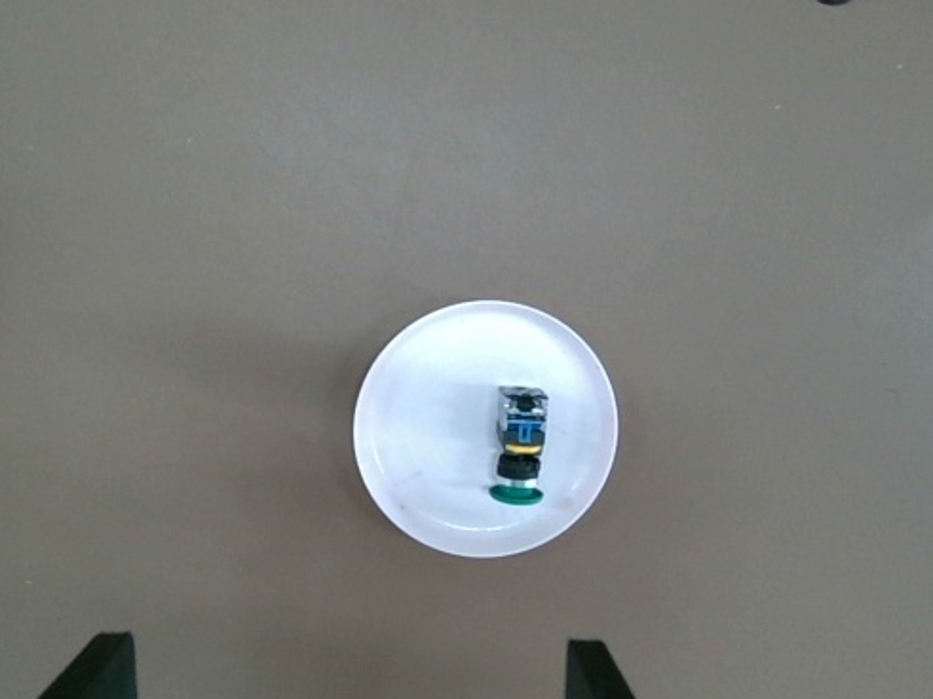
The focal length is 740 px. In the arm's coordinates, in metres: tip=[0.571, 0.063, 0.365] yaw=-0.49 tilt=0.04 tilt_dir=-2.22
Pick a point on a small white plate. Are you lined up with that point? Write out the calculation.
Small white plate: pixel (428, 396)
Spot straight below the gripper: (388, 392)
Offset right in the picture ~ 0.028 m
Offset up in the picture ~ -0.003 m
Picture right, in the arm's axes = (cos(yaw), sin(yaw)) = (cos(-0.49), sin(-0.49)) = (0.882, -0.471)
Picture up, in the arm's axes = (-sin(yaw), cos(yaw)) = (0.471, 0.882)
Move = offset right * picture right + offset up * picture up = 0.028 * (0.882, -0.471) + (-0.003) * (0.471, 0.882) = (0.023, -0.016) m
Target = tip + move = (0.571, 0.063) + (0.023, -0.016) = (0.594, 0.047) m
Length of the move = sqrt(0.023**2 + (-0.016)**2) = 0.028 m
Lined up (within 0.02 m)? 0.028 >= 0.02, so no
